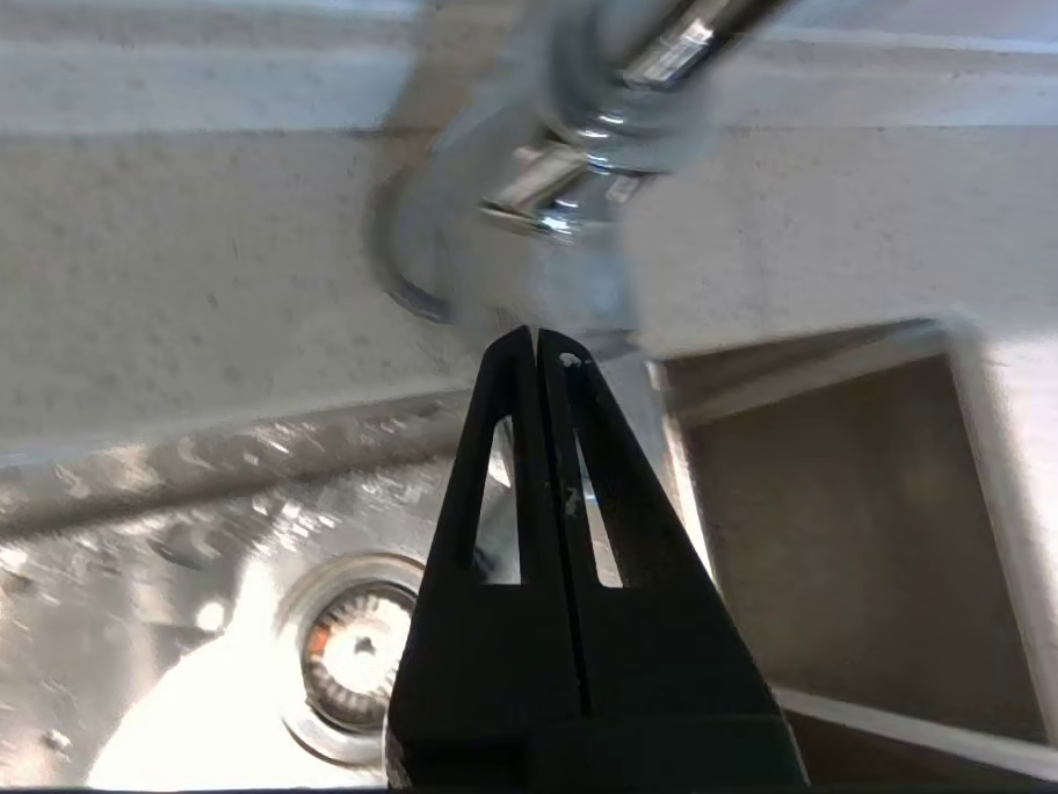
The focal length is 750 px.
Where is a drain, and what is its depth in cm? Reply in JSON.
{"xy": [348, 606], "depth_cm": 46.6}
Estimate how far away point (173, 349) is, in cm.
24.0
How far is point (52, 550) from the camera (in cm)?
41.4
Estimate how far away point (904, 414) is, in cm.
34.8
